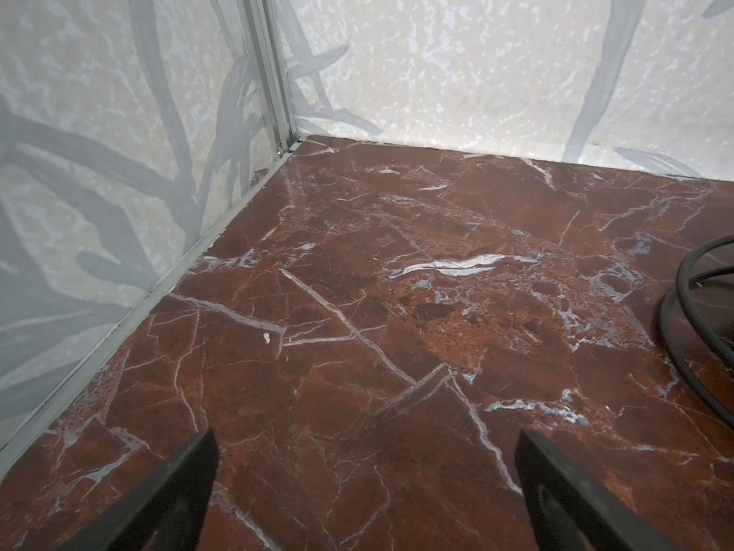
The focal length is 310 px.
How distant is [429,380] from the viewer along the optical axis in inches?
7.66

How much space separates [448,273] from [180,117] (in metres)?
0.307

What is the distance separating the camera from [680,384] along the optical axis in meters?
0.187

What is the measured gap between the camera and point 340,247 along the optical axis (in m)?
0.278

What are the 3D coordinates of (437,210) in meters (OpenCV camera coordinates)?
(0.070, -0.061, 0.307)

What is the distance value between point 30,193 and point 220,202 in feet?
0.602

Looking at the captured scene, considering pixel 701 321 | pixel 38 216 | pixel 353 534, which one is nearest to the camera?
pixel 353 534

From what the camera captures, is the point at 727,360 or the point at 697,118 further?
the point at 697,118

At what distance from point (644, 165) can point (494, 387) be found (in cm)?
36.2

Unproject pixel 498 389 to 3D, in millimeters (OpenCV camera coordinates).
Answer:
(81, 65, 189)

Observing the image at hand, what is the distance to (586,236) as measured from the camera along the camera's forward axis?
275mm

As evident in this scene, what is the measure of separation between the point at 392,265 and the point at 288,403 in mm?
129

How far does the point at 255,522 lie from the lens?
0.496ft

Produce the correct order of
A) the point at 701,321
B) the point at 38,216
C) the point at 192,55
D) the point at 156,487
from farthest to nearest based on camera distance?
1. the point at 192,55
2. the point at 38,216
3. the point at 701,321
4. the point at 156,487

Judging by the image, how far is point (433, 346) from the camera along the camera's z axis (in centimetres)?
21.0

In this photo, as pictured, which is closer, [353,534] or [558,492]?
[558,492]

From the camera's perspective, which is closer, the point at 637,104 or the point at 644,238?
the point at 644,238

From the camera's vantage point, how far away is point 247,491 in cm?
16.0

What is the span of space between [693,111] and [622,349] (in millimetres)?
299

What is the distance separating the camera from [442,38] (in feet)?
1.141

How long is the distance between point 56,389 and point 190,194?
203mm

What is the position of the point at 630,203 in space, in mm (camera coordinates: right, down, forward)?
(259, -66, 303)

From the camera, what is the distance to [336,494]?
0.157 metres
